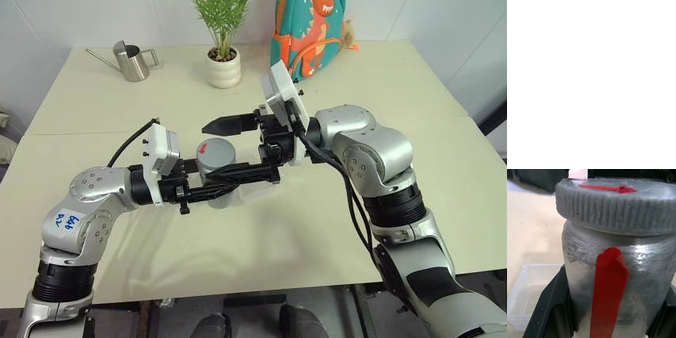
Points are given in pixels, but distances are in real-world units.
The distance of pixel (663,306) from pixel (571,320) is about 0.043 metres.
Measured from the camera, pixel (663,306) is 0.060 metres away.
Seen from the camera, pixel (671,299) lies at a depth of 0.061 metres.
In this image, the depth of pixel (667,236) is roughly 0.055 metres.
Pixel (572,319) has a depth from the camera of 0.068 metres.
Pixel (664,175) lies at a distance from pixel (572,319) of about 0.098 metres.
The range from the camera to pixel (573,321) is 0.069 metres.
